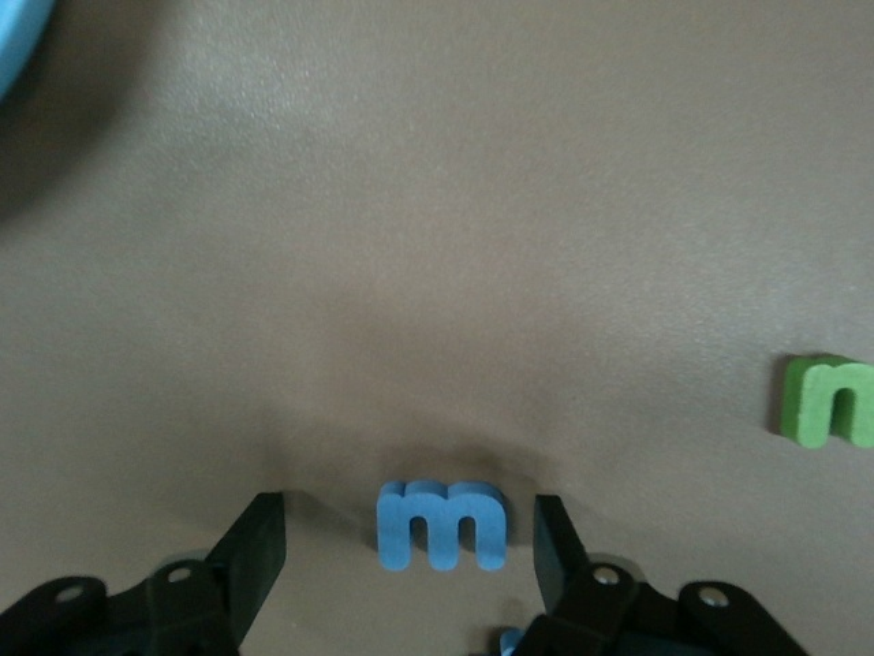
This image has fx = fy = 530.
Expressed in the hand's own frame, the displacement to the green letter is 114 mm to the right, 49 mm up and 19 mm back.
